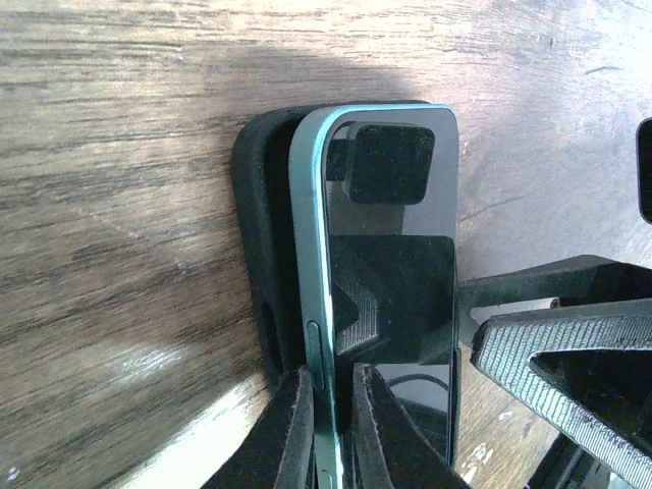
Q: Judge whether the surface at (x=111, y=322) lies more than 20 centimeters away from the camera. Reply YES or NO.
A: NO.
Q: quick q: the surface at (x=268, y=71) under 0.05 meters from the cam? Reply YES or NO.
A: NO.
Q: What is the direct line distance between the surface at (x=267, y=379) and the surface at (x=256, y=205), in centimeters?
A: 4.8
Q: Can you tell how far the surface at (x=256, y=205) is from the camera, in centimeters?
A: 9.0
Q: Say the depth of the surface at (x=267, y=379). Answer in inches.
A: 4.2
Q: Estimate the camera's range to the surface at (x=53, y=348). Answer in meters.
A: 0.074
